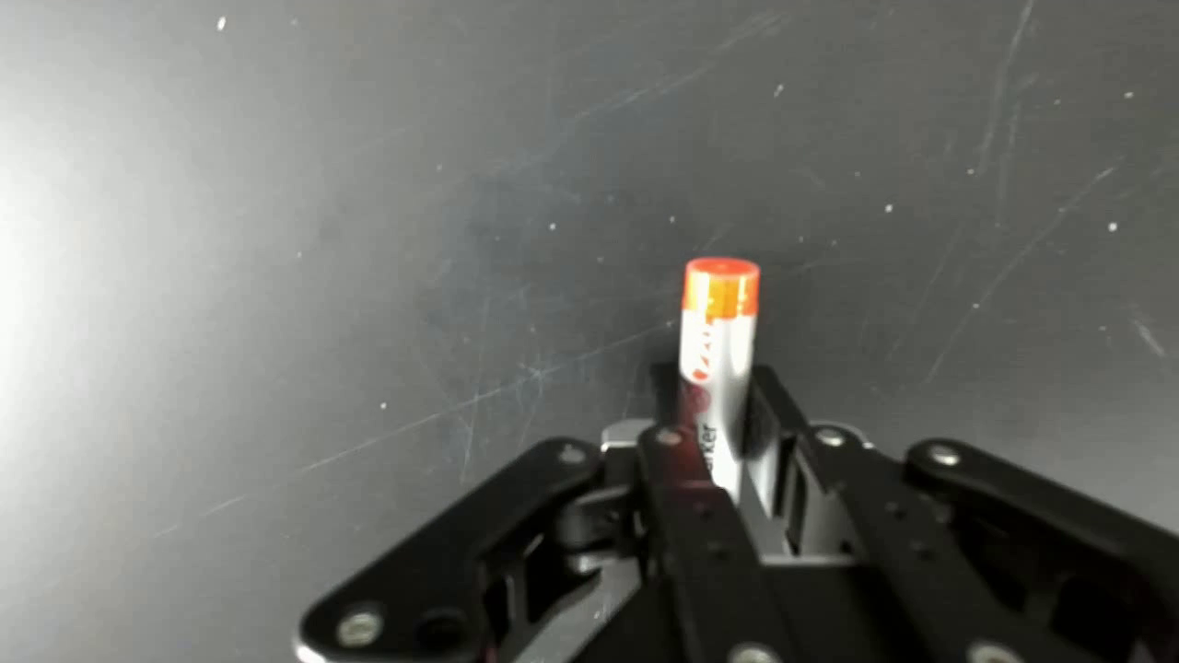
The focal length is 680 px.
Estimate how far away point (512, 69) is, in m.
0.15
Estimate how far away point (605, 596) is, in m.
0.20
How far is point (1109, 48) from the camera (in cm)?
15.5
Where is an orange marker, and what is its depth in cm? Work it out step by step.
Pixel: (722, 279)
Endpoints: (681, 374), (748, 381)
Apparent span = sqrt((748 - 681)^2 + (381 - 374)^2) = 67 px
Real span ≈ 1.6 cm
Depth = focal length * real span / apparent span = 680 * 1.6 / 67 = 16.2 cm
